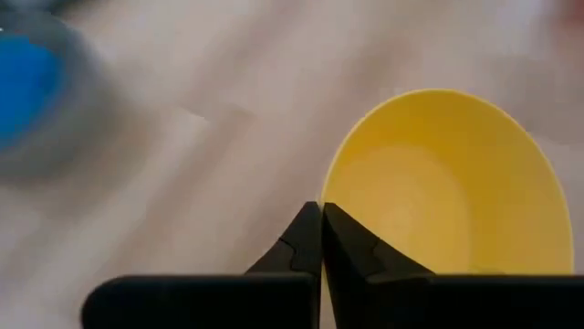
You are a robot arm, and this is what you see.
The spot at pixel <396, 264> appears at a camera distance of 0.06 metres.
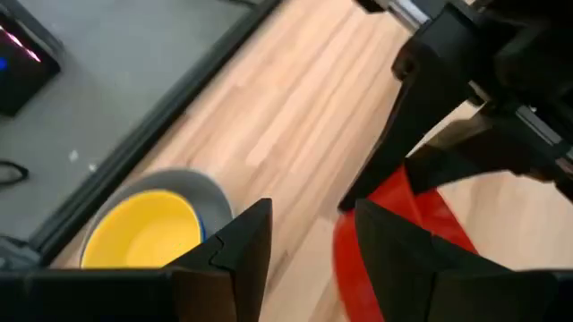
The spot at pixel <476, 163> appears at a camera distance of 0.11 metres.
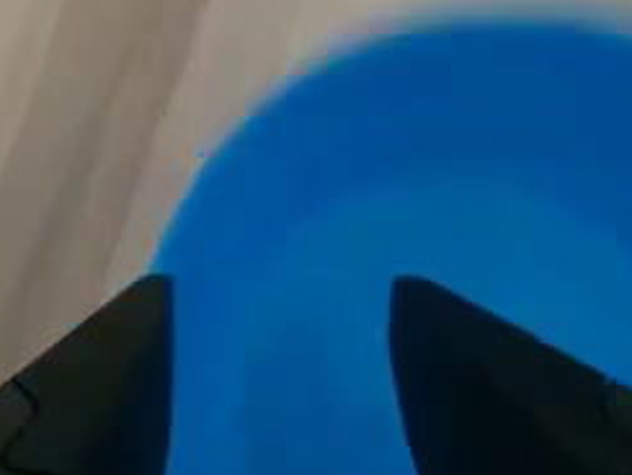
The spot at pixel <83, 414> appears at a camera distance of 0.07 metres.
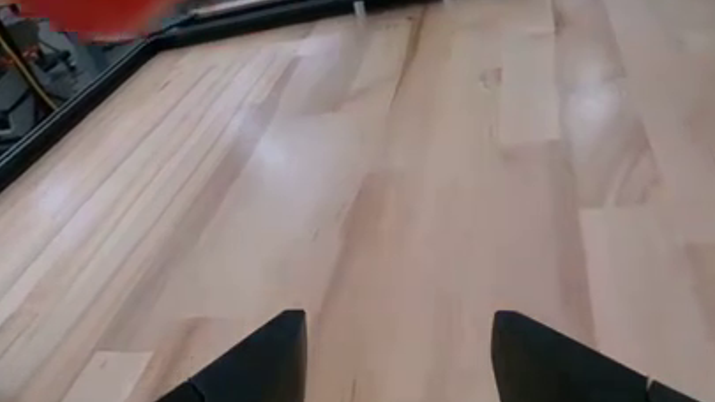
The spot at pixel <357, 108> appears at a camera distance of 0.52 metres.
